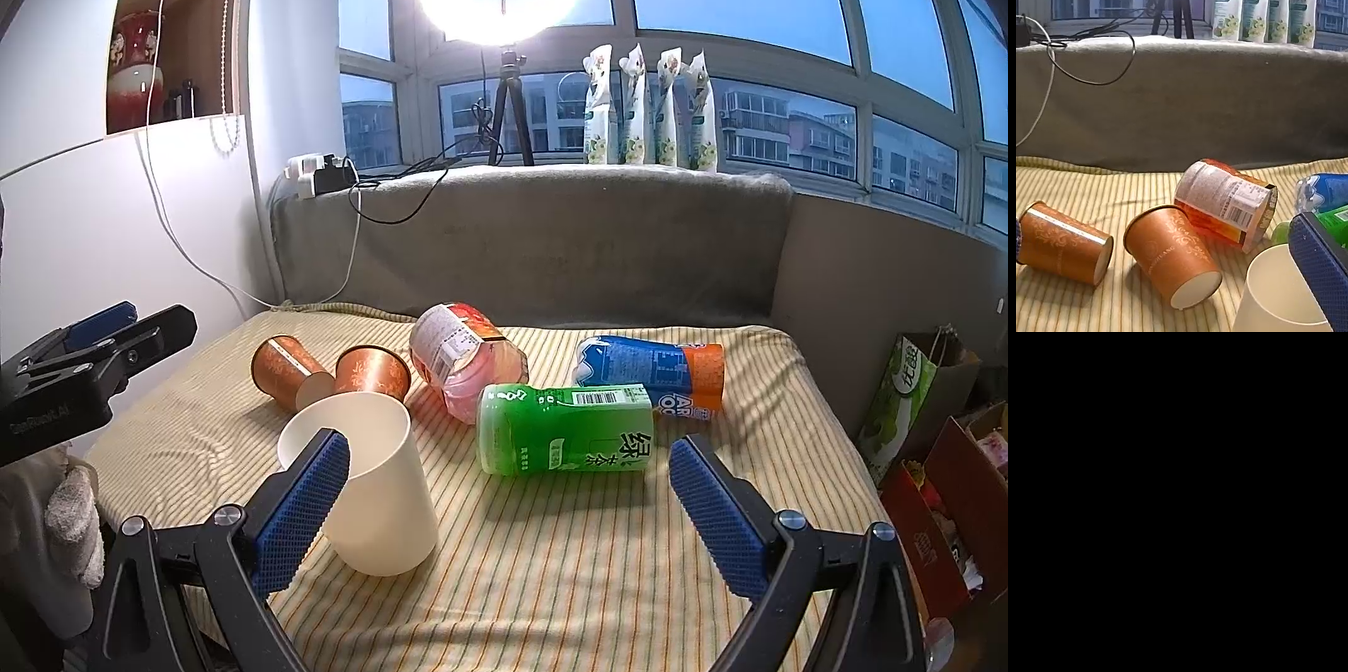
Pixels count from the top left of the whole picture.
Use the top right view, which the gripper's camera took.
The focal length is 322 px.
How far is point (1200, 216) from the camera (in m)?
0.326
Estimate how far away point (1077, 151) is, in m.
0.533
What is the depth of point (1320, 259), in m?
0.080
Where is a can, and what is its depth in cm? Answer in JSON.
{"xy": [1226, 205], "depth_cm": 31.1}
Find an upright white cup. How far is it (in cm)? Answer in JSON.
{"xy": [1275, 322], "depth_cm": 14.7}
